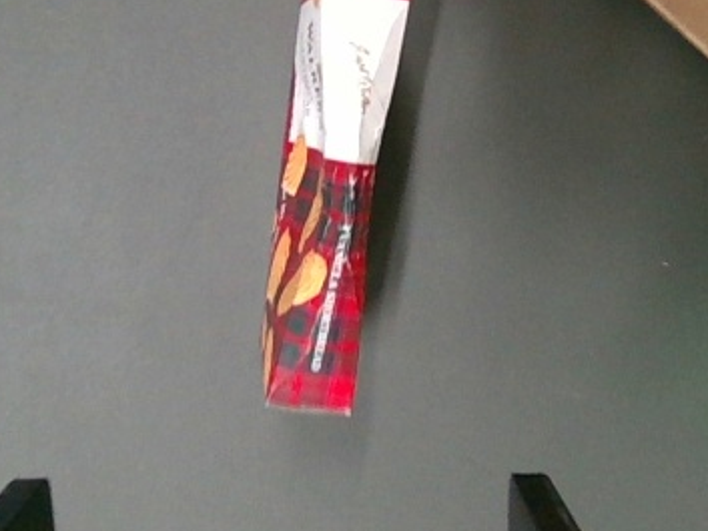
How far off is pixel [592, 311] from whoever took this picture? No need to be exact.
49 cm

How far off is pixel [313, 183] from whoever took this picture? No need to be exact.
38 cm

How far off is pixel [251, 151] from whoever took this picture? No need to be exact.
44 cm

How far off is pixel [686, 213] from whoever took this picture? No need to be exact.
48 cm

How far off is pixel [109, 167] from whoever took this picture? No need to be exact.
43 cm

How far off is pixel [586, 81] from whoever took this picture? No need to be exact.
45 cm

